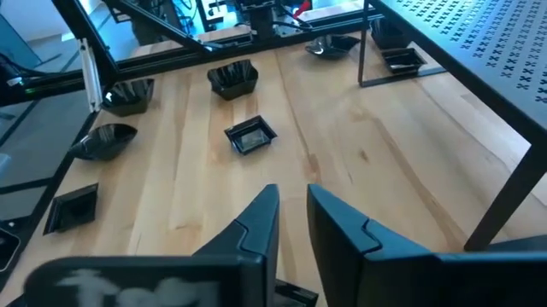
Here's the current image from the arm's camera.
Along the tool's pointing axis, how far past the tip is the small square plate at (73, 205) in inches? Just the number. 9.1
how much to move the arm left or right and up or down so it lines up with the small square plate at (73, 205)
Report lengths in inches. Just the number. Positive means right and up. [-11.1, -5.7]
